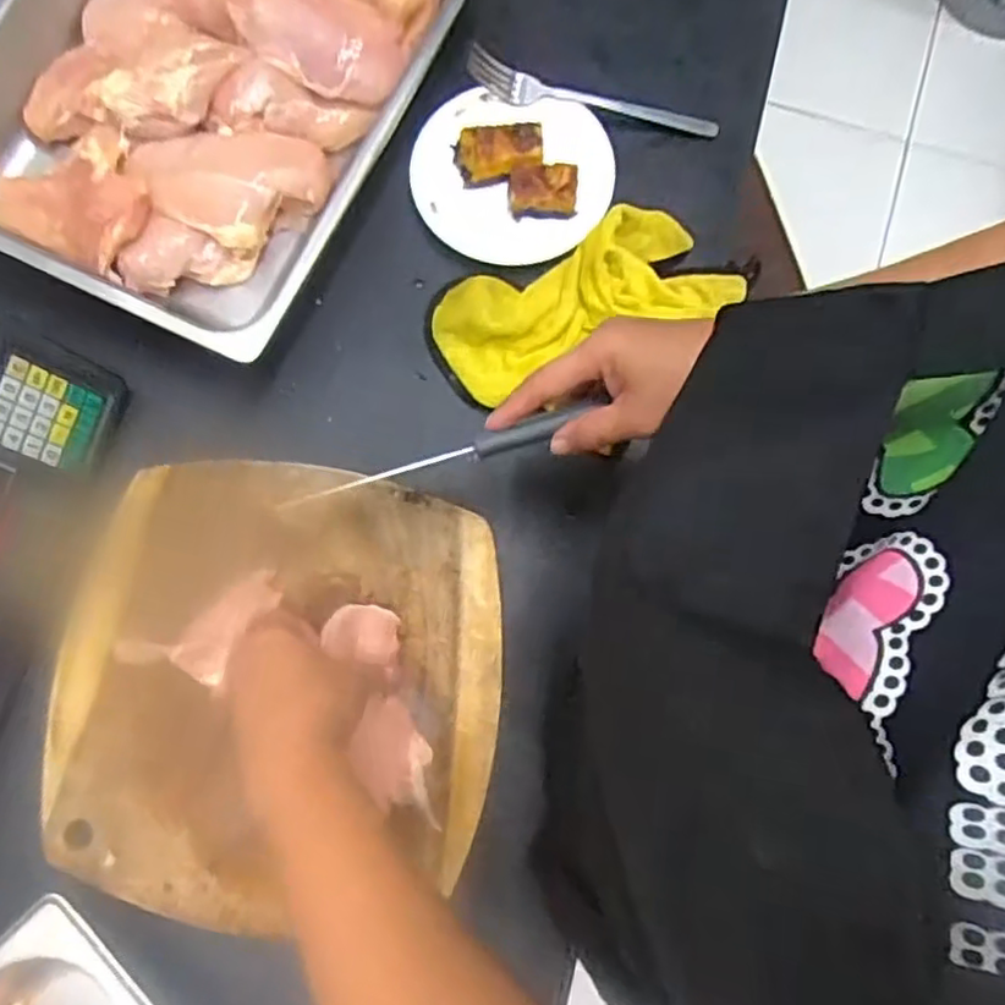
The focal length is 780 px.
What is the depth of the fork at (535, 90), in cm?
59.4
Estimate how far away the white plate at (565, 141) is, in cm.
58.1
